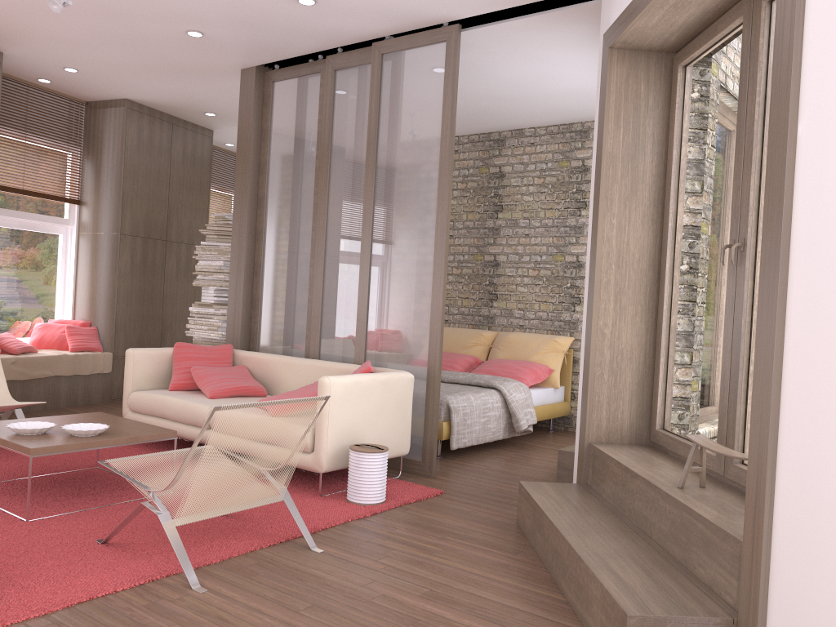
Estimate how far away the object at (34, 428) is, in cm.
400.7
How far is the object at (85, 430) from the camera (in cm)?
405.0
